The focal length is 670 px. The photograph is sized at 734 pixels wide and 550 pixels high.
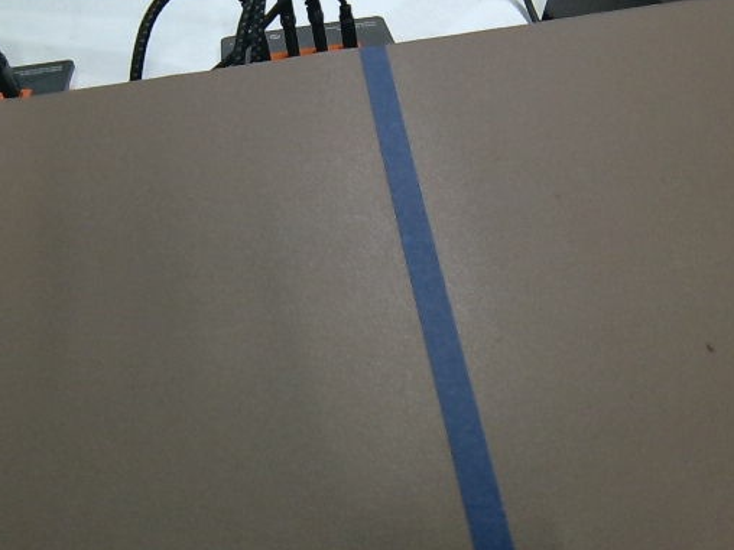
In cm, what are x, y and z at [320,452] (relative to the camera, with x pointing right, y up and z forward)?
(-1.3, -4.9, 18.5)

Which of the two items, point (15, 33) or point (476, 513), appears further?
point (15, 33)

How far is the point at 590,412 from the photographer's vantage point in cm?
19.1

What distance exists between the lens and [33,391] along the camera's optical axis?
7.53 inches

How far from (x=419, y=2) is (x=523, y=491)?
1.067 ft

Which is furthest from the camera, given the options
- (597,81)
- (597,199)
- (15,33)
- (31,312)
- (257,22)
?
(15,33)

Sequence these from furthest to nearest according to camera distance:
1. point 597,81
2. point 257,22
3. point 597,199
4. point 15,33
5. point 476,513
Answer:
point 15,33 → point 257,22 → point 597,81 → point 597,199 → point 476,513

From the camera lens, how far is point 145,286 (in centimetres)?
20.8

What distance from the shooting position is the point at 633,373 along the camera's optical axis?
0.644 feet

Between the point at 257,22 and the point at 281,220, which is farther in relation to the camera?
the point at 257,22

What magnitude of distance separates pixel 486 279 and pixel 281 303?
2.53 inches

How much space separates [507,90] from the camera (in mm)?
246

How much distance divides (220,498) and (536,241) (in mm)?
123

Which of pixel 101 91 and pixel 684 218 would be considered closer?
pixel 684 218

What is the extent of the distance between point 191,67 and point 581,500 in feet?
1.040

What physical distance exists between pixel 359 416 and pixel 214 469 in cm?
4.2

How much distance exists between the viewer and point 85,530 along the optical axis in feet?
0.572

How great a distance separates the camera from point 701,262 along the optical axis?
0.214 metres

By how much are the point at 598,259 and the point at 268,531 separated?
0.129 meters

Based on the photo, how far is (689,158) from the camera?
0.233m

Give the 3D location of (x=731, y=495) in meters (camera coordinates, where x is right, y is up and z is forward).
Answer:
(0.097, -0.059, 0.181)

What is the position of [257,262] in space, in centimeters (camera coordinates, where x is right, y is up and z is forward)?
(-3.5, 0.4, 21.2)

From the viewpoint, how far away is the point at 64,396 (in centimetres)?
19.1
